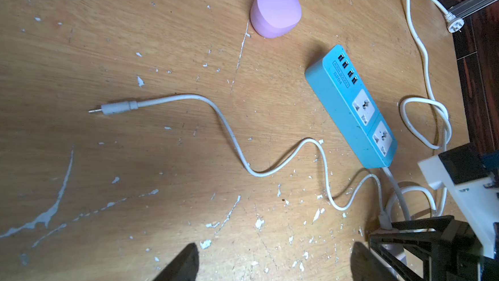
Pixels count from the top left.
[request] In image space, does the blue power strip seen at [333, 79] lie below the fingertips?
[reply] No.
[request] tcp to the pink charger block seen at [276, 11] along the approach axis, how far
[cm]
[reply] Still 17.2 cm.
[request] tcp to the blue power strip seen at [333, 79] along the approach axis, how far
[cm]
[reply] Still 16.6 cm.
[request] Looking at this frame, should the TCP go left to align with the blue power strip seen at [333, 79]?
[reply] No.
